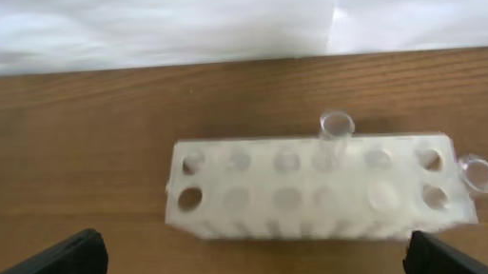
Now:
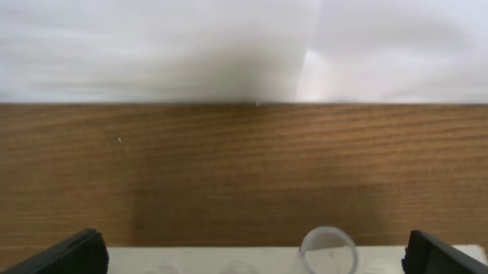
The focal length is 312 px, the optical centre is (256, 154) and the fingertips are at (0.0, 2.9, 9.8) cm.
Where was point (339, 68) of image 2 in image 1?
[362, 23]
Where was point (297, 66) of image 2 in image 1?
[326, 25]
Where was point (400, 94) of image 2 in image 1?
[417, 42]
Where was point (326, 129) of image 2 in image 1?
[354, 75]
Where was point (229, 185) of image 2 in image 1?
[277, 120]
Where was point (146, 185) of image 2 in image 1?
[214, 122]
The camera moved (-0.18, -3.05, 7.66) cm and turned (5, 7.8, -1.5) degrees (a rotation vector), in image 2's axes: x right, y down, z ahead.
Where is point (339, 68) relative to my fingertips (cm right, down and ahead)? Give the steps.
Match in image 1: (362, 23)
Lens distortion: small
Without the rotation = (362, 23) rotated by (-5, -7.8, 1.5) degrees = (317, 60)
Parallax in x = 317 - 339 = -22 px
Pixels from centre = 317 - 256 = 61 px
Depth = (focal length * move right - pixels from centre * move ahead) / parallax = (312 * (-0.18) - 61 * 7.66) / (-22) = (-56.16 - 467.26) / (-22) = -523.42 / (-22) = 23.8 cm
Right of the camera = (x - centre x) * depth / focal length = (339 - 256) * 23.8 / 312 = 6.3 cm
Down from the camera = (y - centre y) * depth / focal length = (68 - 154) * 23.8 / 312 = -6.6 cm
Offset = (right, down, depth) - fingertips = (6.3, -6.6, 23.8) - (0.0, 2.9, 9.8) = (6.3, -9.5, 14.0) cm
Between the fingers? no
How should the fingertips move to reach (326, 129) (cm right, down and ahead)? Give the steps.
Match in image 1: (354, 75)
Lens distortion: small
Without the rotation = (354, 75) rotated by (-5, -7.8, 1.5) degrees = (309, 107)
Parallax in y = 107 - 129 = -22 px
Pixels from centre = 107 - 154 = -47 px
Depth = (focal length * move down - pixels from centre * move ahead) / parallax = (312 * (-3.05) - (-47) * 7.66) / (-22) = (-951.6 - (-360.02)) / (-22) = -591.58 / (-22) = 26.9 cm
Right of the camera = (x - centre x) * depth / focal length = (326 - 256) * 26.9 / 312 = 6.0 cm
Down from the camera = (y - centre y) * depth / focal length = (129 - 154) * 26.9 / 312 = -2.2 cm
Offset = (right, down, depth) - fingertips = (6.0, -2.2, 26.9) - (0.0, 2.9, 9.8) = (6.0, -5.1, 17.1) cm
Between the fingers? no
